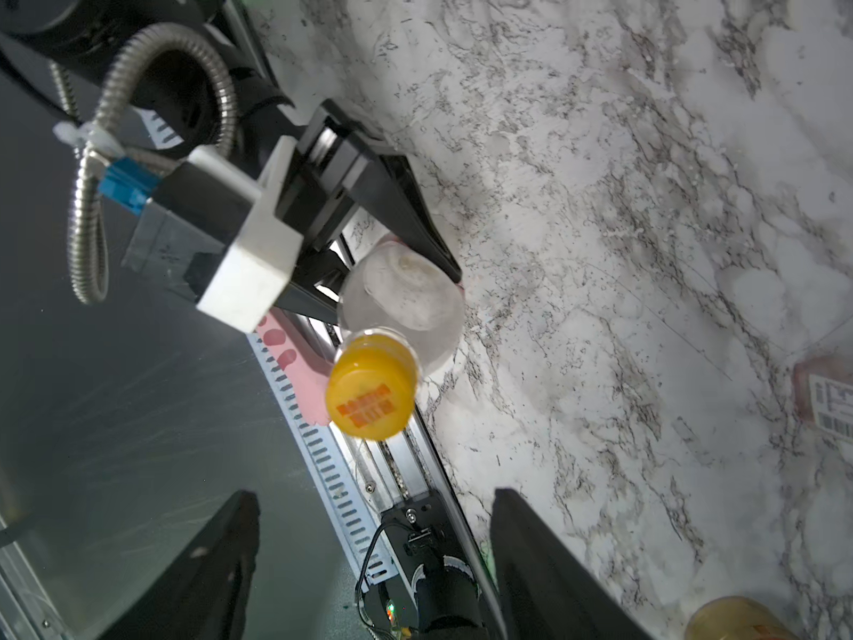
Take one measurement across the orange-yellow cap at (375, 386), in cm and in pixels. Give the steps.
Actual size ≈ 2.6 cm
Edges: (329, 377), (414, 394)
Size in the image = √((414 − 329)² + (394 − 377)²) = 87 px
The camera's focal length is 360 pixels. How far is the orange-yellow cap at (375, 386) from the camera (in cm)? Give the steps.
Distance = focal length × actual size ÷ size in the image = 360 × 2.6 ÷ 87 = 10.8 cm
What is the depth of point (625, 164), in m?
0.33
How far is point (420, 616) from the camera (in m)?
0.37
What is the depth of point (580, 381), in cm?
35.5
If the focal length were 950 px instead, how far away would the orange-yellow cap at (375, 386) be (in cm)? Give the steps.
Distance = focal length × actual size ÷ size in the image = 950 × 2.6 ÷ 87 = 28.4 cm
